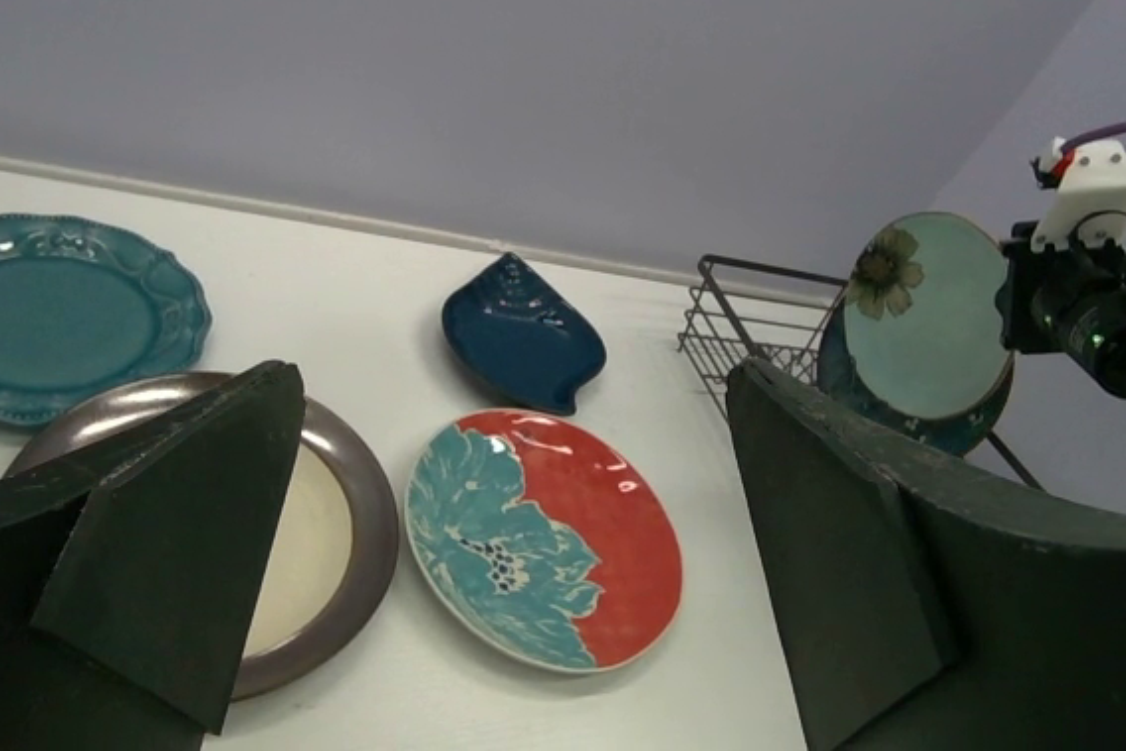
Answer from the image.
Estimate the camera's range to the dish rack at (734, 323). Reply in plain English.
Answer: About 0.757 m from the camera.
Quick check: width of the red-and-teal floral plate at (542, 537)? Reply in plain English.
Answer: Close to 0.209 m.
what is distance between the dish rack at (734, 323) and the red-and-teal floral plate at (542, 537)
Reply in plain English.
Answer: Best guess: 0.305 m.
